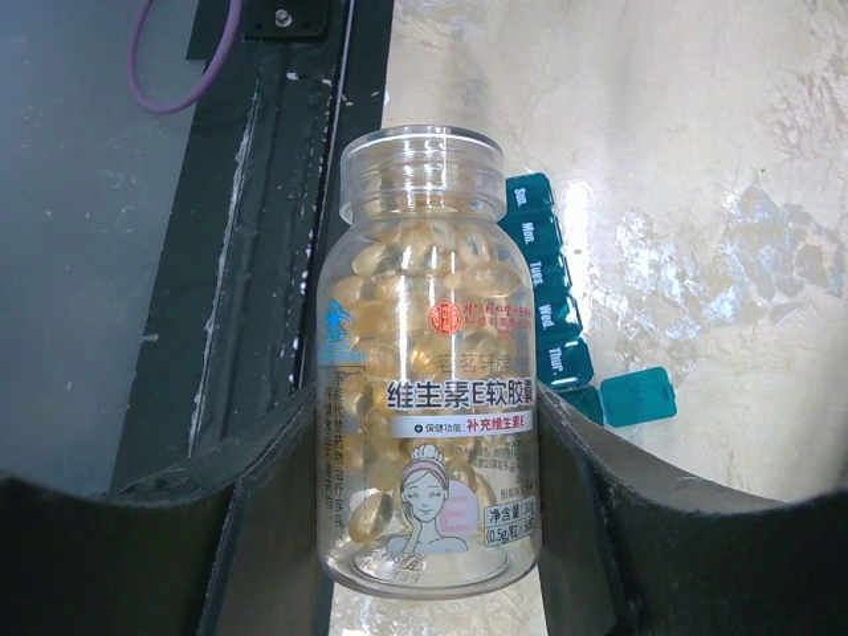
Prompt: how far are the fingertips from the bottle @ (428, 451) (centimeters)?
Response: 5.3

